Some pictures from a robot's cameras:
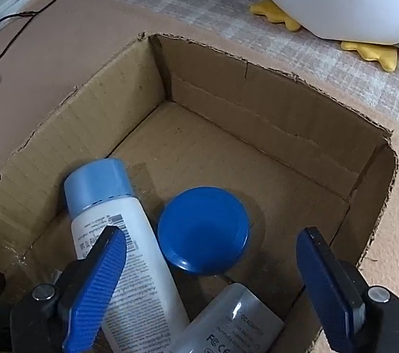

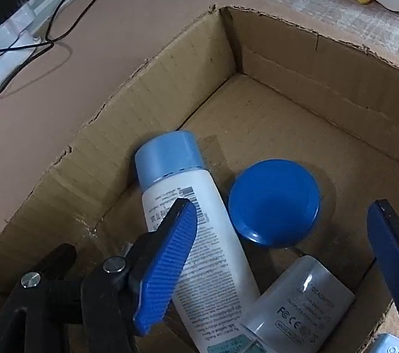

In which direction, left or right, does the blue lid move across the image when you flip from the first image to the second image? right
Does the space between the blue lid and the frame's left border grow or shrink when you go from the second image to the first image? shrink
